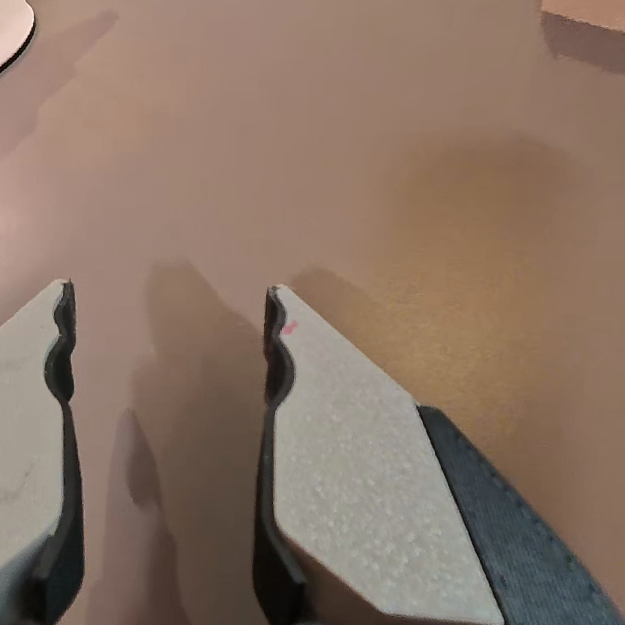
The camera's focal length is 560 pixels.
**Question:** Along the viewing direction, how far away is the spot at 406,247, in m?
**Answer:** 0.183m from the camera.

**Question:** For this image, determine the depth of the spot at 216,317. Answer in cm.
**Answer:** I'd say 18.3cm.

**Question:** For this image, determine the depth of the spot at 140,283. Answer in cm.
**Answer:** The camera is 19.6cm from the spot at 140,283.

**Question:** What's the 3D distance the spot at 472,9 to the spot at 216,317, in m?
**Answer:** Around 0.143m.

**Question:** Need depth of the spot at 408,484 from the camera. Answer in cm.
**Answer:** That's 8.4cm.

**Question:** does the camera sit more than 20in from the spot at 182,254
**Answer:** No.

